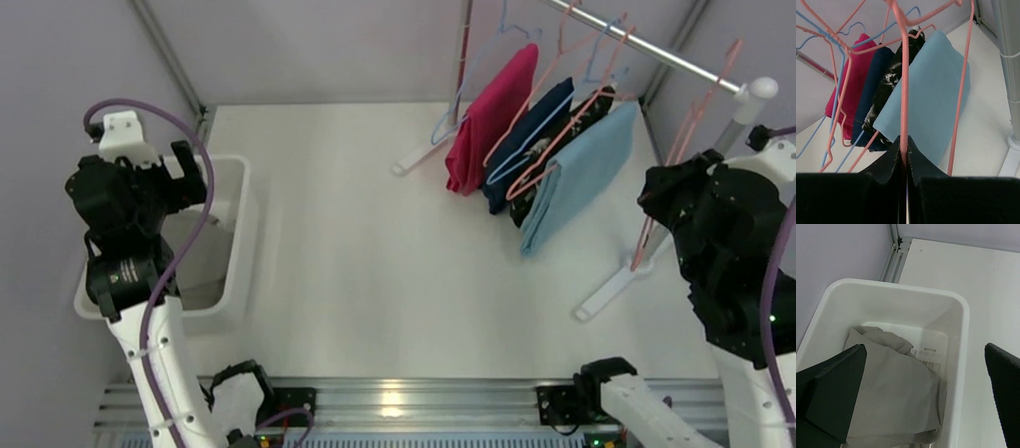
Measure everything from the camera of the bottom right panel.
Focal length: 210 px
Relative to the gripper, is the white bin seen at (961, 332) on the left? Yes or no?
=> No
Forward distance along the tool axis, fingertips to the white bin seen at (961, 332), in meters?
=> 0.129
